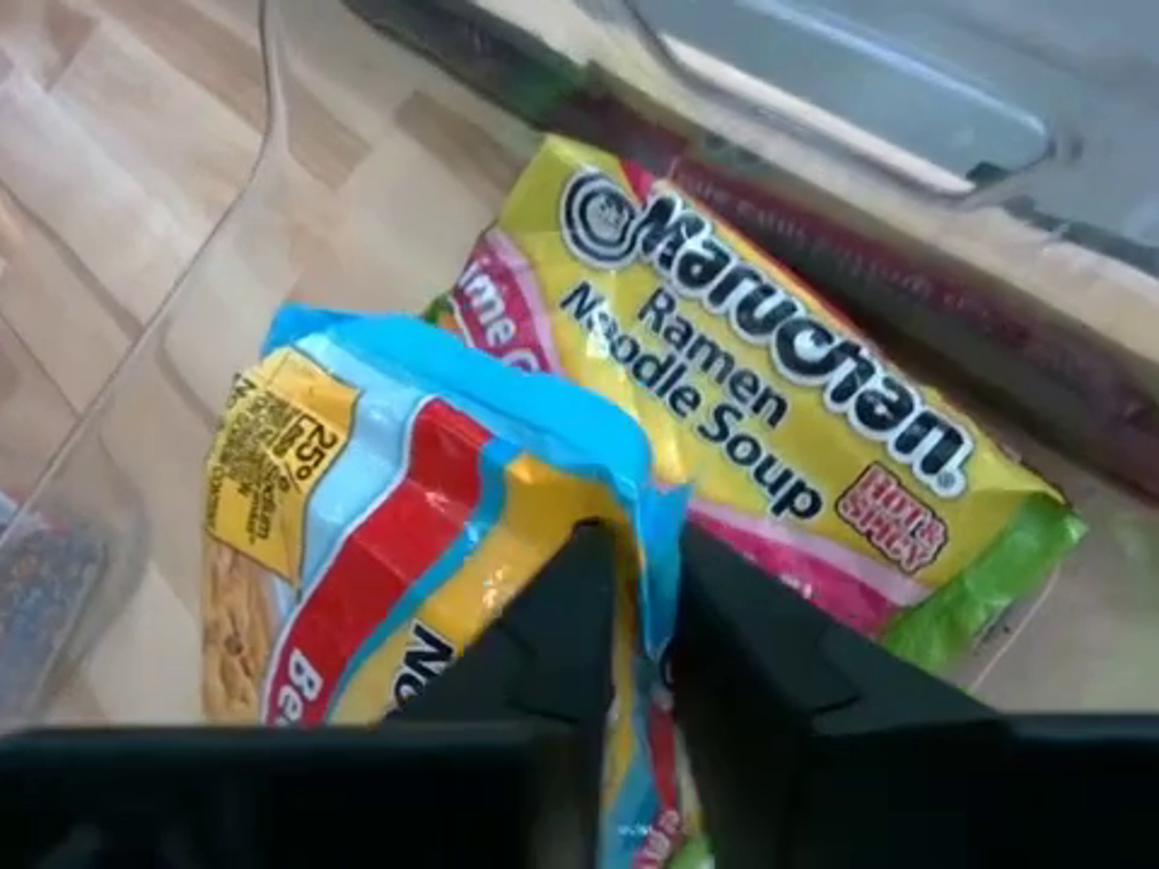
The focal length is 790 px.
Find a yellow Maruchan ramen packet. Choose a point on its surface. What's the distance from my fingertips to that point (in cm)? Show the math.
Where the fingertips would meet: pixel (652, 563), depth ≈ 10.9 cm
Yellow Maruchan ramen packet: pixel (776, 413), depth ≈ 14.6 cm
Ahead = object depth - fingertip depth = 14.6 - 10.9 = 3.7 cm
Right of the fingertips ≈ 2.7 cm
Down from the fingertips ≈ -2.1 cm
Total distance = sqrt(ahead^2 + right^2 + down^2) = sqrt(3.7^2 + 2.7^2 + (-2.1)^2) = 5.0 cm
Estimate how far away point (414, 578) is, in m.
0.118
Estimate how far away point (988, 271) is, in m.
0.158
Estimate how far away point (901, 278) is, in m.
0.164
